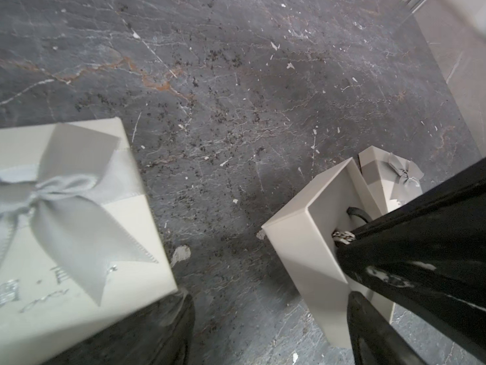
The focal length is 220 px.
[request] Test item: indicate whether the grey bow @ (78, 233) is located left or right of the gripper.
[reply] left
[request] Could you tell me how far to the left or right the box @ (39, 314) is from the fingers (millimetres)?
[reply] left by 70
